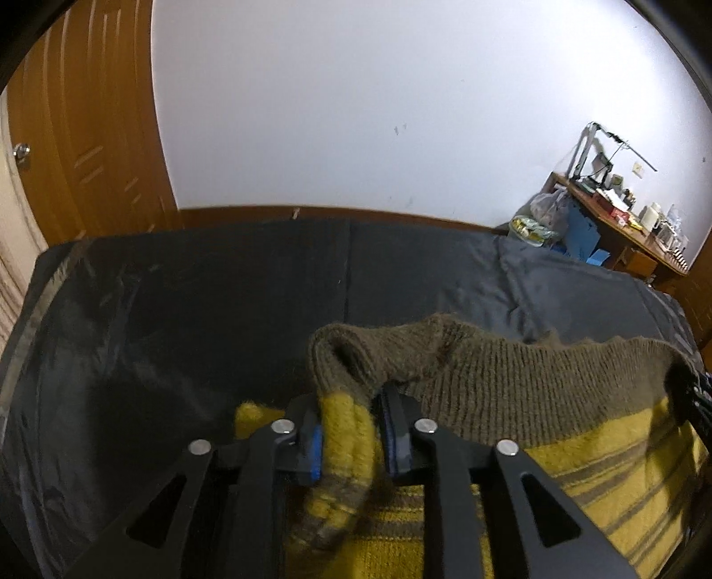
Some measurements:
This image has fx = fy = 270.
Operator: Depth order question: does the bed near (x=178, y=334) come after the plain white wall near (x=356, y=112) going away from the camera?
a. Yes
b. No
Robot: b
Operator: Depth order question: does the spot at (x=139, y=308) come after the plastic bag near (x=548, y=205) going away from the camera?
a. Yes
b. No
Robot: b
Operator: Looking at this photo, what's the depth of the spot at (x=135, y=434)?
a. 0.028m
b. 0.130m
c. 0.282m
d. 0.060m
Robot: b
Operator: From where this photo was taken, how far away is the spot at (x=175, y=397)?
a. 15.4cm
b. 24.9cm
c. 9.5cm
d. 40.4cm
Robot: a
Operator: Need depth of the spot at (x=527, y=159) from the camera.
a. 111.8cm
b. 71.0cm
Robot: a
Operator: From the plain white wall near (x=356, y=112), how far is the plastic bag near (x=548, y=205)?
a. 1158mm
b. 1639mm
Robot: a
